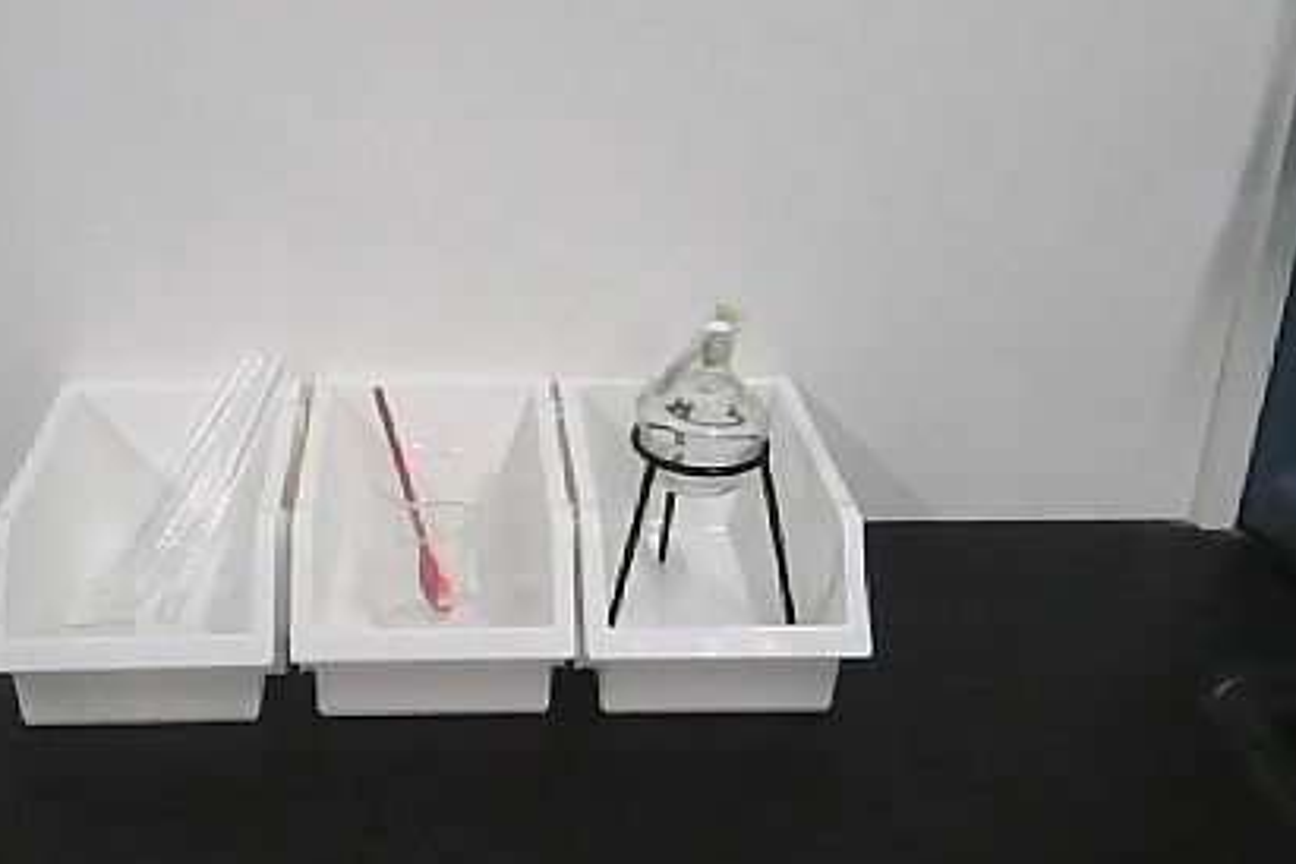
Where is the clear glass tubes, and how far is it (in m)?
(263, 395), 0.989 m
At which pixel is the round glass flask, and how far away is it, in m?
(704, 424), 0.915 m
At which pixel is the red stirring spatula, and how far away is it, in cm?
(436, 575), 95.9 cm
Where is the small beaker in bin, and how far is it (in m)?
(395, 588), 0.970 m
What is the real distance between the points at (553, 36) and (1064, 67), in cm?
31.7
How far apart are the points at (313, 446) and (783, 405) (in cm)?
30.0
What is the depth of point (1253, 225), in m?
0.99
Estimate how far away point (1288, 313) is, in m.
0.99
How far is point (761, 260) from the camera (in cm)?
98.8
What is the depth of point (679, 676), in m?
0.85
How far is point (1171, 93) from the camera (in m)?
0.96
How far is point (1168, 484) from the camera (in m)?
1.07
